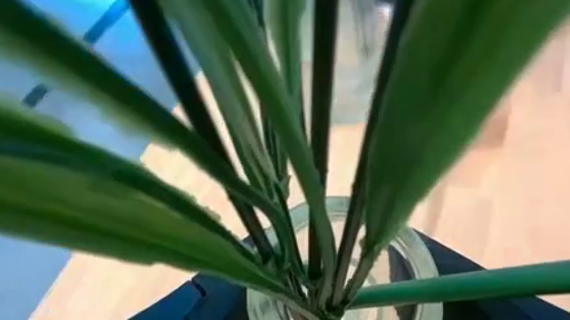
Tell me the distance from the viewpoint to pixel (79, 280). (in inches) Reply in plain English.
The camera sees pixel (79, 280) at a depth of 16.1 inches.
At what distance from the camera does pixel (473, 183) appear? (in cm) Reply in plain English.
Pixel (473, 183) lies at roughly 44.0 centimeters from the camera.
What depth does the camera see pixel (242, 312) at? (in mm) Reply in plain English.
The range from the camera to pixel (242, 312) is 64 millimeters.
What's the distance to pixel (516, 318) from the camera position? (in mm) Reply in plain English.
Pixel (516, 318) lies at roughly 59 millimeters from the camera.
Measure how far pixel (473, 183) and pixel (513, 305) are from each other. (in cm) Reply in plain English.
The distance of pixel (473, 183) from pixel (513, 305) is about 41.1 centimeters.
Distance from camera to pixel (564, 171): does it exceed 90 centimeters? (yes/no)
No
